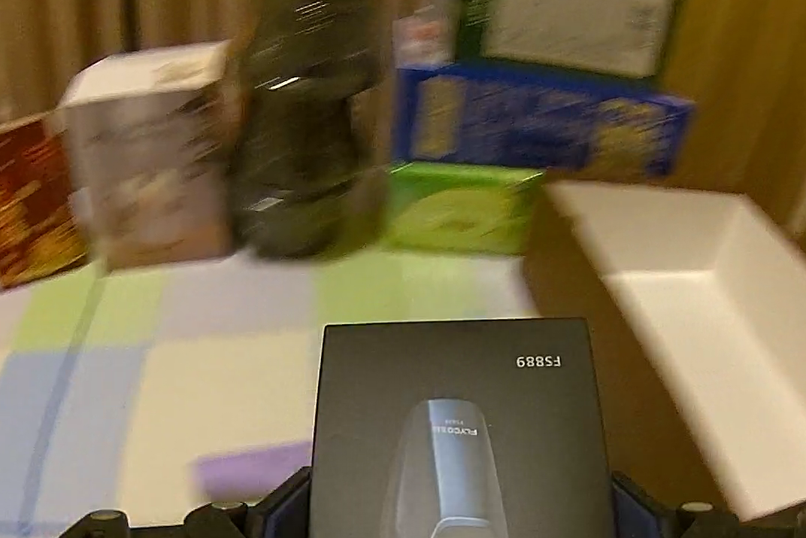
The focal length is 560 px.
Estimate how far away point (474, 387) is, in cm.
14.9
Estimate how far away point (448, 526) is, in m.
0.127
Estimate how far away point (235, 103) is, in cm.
42.9
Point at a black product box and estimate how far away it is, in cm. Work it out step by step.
Position in the image: (464, 487)
Opposite edges: (312, 483), (610, 483)
Span in the image = 610 - 312 = 298 px
Physical span ≈ 7.4 cm
Distance = focal length × physical span / span in the image = 560 × 7.4 / 298 = 13.9 cm
